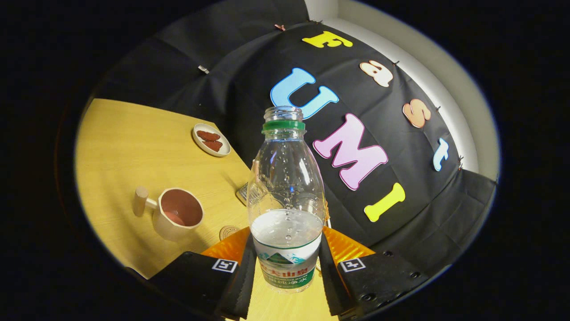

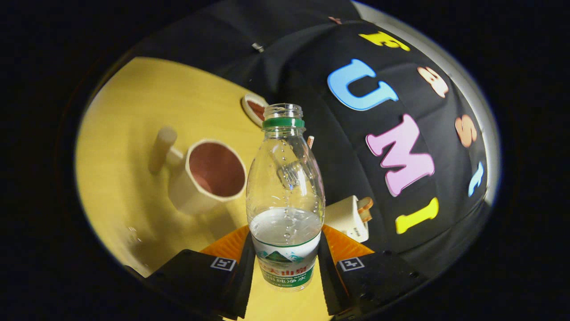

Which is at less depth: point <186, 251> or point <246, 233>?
Point <186, 251> is the nearer one.
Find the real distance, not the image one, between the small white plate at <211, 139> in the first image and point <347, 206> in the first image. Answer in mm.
Somewhere around 760 millimeters.
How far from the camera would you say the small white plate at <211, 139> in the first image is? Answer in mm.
Roughly 576 millimeters from the viewpoint.
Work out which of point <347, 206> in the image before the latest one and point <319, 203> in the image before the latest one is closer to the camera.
point <319, 203> in the image before the latest one
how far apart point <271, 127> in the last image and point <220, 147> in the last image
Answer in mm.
Estimated: 93 millimeters.
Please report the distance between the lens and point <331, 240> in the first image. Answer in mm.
104 millimeters or so.
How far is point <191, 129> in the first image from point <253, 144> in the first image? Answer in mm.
Somewhere around 335 millimeters.
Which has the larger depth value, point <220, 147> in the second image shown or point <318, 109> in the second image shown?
Point <318, 109> in the second image shown, by depth.
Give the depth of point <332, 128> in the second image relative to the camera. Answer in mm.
Maybe 632 millimeters.
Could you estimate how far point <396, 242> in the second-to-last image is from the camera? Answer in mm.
It's about 616 millimeters away.
